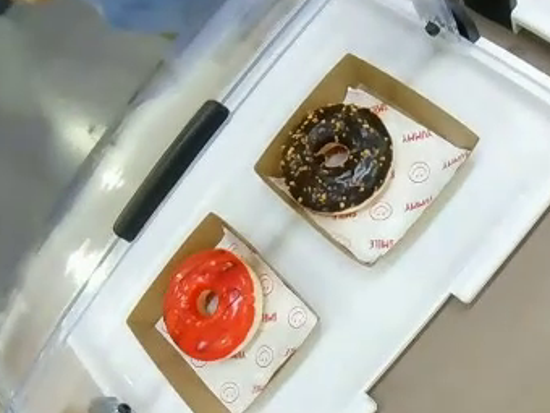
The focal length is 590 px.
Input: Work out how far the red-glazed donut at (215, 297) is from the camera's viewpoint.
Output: Approximately 48.6cm
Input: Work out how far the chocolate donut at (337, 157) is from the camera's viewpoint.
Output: Approximately 46.2cm
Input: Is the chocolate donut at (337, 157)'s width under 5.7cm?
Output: No
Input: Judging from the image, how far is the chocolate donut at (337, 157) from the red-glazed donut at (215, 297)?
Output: Approximately 15.2cm
